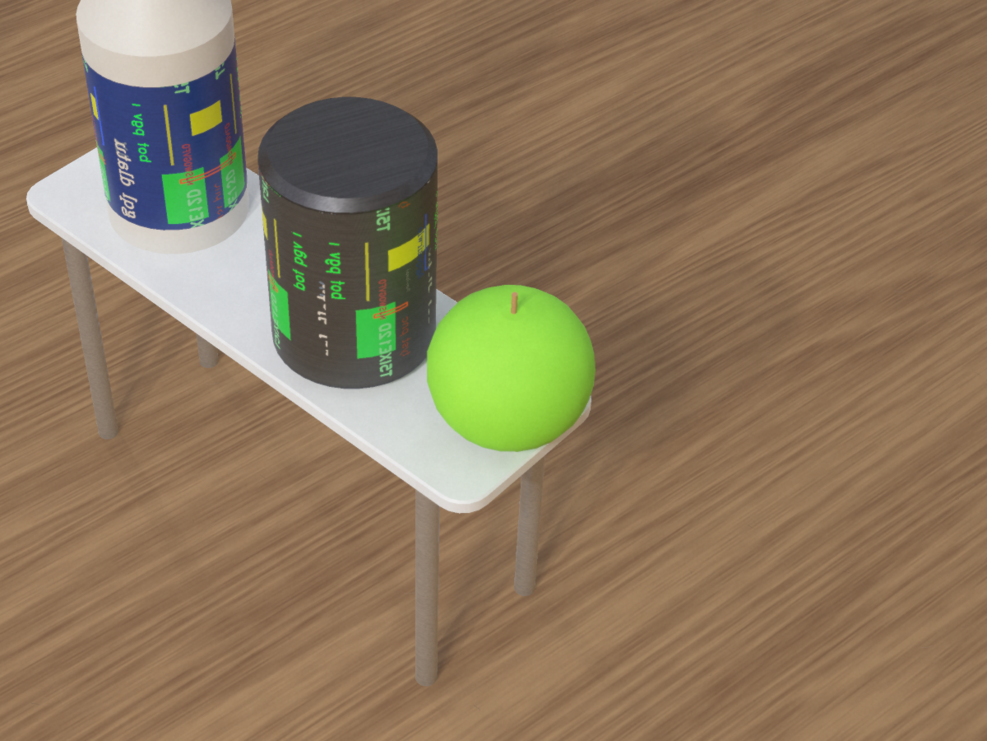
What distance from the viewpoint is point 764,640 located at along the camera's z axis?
2.945 ft

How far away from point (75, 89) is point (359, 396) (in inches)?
19.64

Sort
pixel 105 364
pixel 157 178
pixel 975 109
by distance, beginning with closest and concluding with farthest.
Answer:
pixel 157 178 → pixel 105 364 → pixel 975 109

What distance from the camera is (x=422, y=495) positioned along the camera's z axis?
770mm

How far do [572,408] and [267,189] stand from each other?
154mm

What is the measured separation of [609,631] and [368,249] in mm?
271

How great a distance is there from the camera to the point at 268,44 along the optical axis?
1.232 metres

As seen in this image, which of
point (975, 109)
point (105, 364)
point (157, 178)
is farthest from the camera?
point (975, 109)

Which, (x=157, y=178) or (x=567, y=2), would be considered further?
(x=567, y=2)

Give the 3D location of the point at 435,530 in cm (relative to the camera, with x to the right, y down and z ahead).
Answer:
(-2.6, 7.0, 78.9)

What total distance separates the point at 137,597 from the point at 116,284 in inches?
9.16

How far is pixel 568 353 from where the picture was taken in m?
0.732

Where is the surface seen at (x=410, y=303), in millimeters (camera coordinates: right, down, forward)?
(-36, -29, 764)

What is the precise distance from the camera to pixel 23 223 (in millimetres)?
1097

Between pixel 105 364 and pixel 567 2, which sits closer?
pixel 105 364

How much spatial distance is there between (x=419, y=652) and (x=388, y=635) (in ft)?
0.140

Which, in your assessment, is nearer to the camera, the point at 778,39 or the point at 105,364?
the point at 105,364

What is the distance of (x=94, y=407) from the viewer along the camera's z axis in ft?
3.156

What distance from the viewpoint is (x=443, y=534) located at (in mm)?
938

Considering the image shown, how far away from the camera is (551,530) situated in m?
0.942

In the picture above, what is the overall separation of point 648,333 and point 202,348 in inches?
10.13

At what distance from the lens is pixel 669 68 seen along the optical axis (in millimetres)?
1227

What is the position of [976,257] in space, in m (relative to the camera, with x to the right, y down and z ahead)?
(0.297, -0.070, 1.103)
